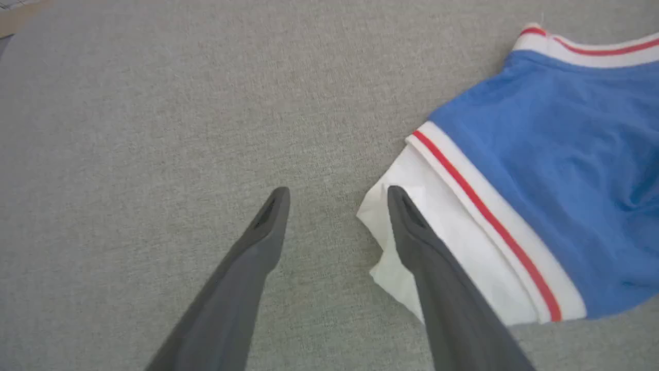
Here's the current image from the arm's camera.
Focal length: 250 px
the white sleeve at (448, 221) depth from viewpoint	13.2 cm
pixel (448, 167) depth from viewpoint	13.7 cm
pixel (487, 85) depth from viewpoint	15.1 cm
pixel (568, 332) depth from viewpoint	12.9 cm
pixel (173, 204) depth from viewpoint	15.7 cm
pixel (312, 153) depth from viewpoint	15.7 cm
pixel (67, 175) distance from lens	17.1 cm
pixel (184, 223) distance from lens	15.4 cm
